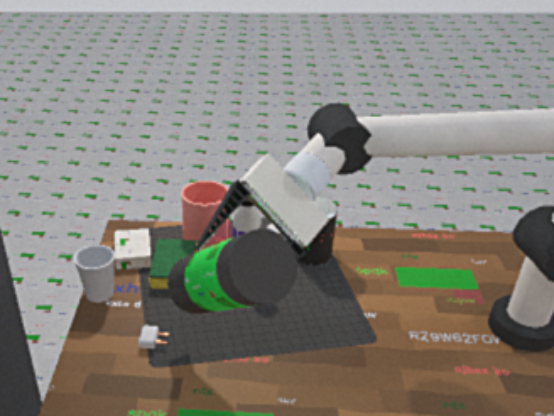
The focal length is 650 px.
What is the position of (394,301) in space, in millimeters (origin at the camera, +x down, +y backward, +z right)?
(164, -1147, 199)

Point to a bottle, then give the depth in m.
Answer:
(235, 274), 0.737 m

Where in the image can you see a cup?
(97, 278)

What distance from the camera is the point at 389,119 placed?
0.998 m

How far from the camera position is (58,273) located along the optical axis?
2421 mm

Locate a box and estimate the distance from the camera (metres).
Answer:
(132, 249), 1.189 metres

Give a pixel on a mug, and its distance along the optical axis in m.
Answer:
(203, 213), 1.189 m

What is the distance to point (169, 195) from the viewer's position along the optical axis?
9.678ft

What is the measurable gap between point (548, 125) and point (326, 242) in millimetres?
408

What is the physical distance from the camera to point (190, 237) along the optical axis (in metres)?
1.228

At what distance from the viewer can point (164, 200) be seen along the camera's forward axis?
2.911 metres

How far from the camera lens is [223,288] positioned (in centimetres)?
76.3

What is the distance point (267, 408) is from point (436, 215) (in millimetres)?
2115

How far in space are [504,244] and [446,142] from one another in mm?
423

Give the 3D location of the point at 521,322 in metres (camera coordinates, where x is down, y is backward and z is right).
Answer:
(0.181, -1.064, 0.377)

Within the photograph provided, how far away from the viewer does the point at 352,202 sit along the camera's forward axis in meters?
2.971

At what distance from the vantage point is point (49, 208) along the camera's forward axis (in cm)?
280.5
